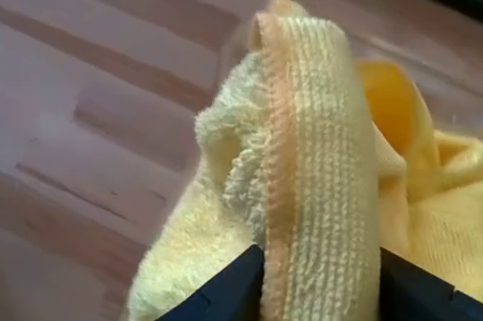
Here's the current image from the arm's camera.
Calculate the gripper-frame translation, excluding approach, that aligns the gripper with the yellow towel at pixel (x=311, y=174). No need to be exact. Move 0.00 m left and 0.03 m up to align with the yellow towel at pixel (x=311, y=174).
